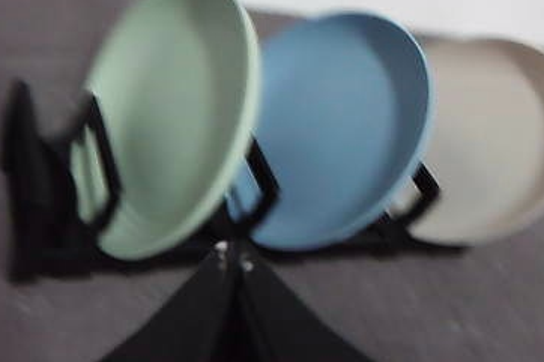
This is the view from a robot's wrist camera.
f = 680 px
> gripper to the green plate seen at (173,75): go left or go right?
The green plate seen at (173,75)? left.
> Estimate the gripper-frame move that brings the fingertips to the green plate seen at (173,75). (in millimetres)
The TCP reaches the green plate seen at (173,75) after a tool-frame translation of 44 millimetres to the left, 66 millimetres down and 365 millimetres forward.
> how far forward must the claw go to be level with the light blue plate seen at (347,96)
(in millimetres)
Approximately 405 millimetres.
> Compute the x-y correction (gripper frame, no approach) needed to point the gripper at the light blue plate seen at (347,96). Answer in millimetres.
Shift 91 millimetres to the right and 95 millimetres down.
